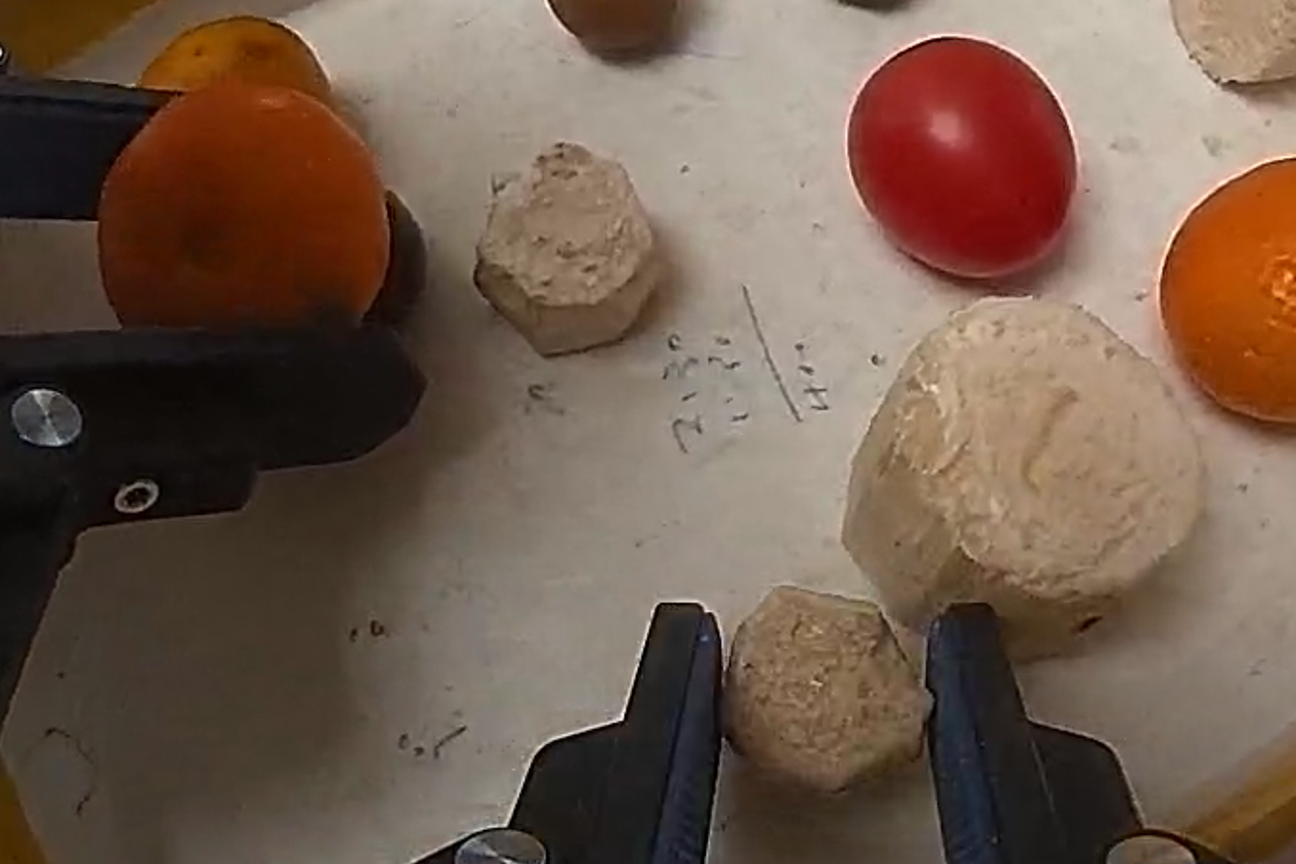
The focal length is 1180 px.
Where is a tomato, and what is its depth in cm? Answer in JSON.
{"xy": [961, 153], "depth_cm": 14.6}
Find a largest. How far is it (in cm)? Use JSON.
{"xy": [1016, 475], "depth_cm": 11.9}
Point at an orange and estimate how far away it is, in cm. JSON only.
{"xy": [237, 208], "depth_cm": 12.0}
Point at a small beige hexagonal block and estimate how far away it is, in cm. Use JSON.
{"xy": [827, 695], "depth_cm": 12.1}
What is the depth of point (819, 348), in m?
0.158
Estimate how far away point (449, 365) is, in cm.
15.6
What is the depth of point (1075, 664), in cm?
13.6
